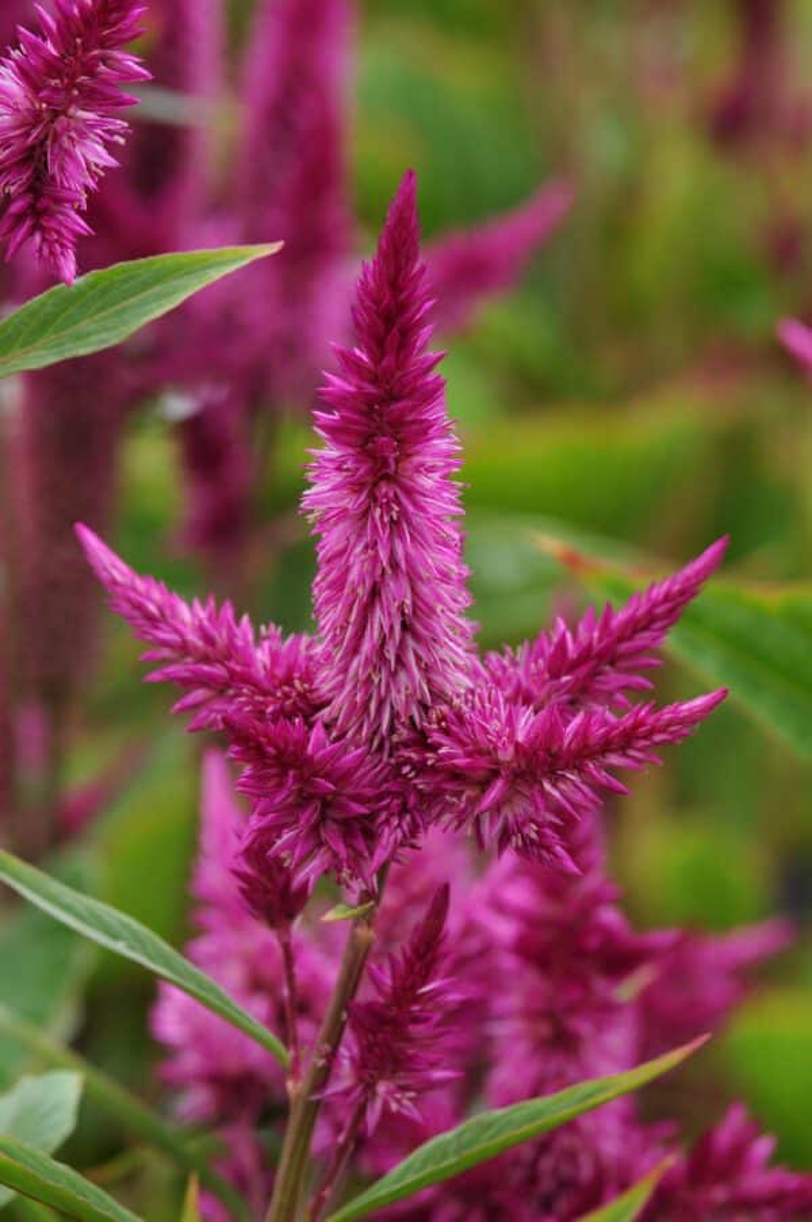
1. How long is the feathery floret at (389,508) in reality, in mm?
About 90 millimetres.
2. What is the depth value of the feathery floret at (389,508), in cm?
About 41.1 centimetres.
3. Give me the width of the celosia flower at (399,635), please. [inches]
About 4.0 inches.
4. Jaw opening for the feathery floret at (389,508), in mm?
About 24 millimetres.
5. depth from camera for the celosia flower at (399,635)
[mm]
About 419 millimetres.
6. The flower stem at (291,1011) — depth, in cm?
About 46.5 centimetres.
